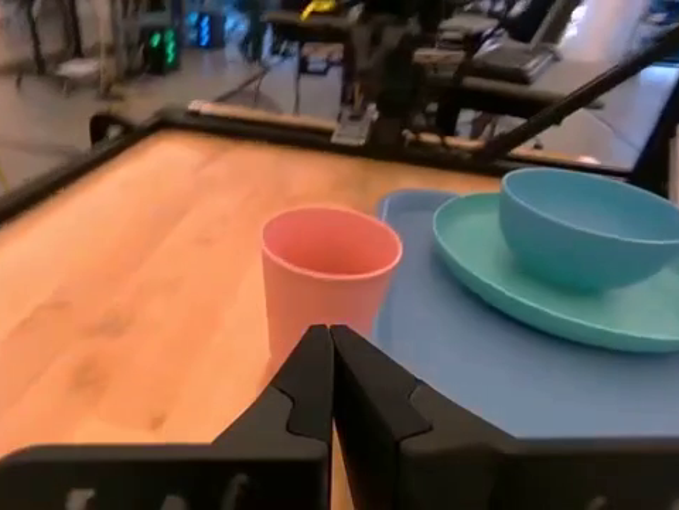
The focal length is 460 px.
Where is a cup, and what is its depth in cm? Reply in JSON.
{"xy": [330, 247], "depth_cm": 29.1}
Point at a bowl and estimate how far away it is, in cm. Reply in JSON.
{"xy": [576, 247], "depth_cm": 34.8}
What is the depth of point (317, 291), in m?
0.24
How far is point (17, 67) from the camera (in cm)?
367.7
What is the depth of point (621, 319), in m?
0.36
